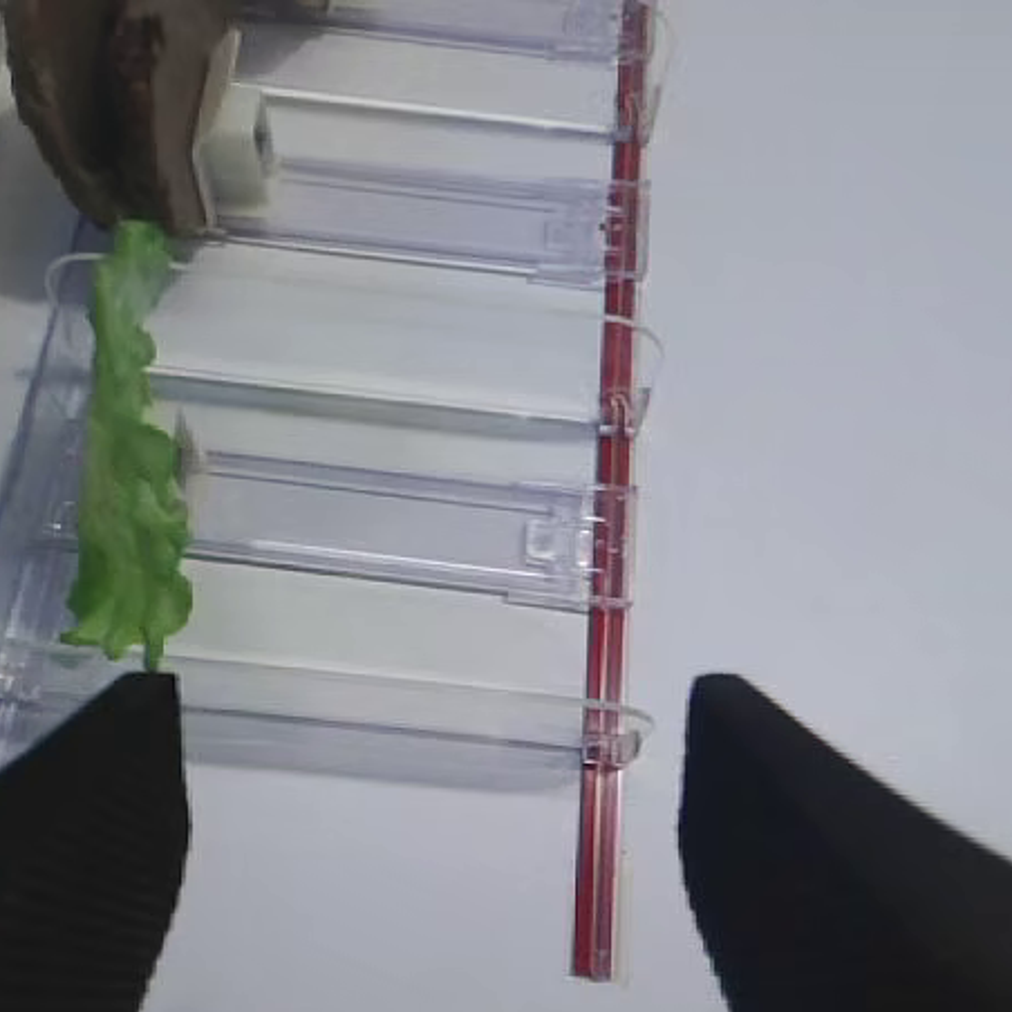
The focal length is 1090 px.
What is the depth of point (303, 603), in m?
0.319
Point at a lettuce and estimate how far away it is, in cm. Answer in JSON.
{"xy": [130, 594], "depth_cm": 25.6}
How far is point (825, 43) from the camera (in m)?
0.418
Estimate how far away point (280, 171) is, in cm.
38.3
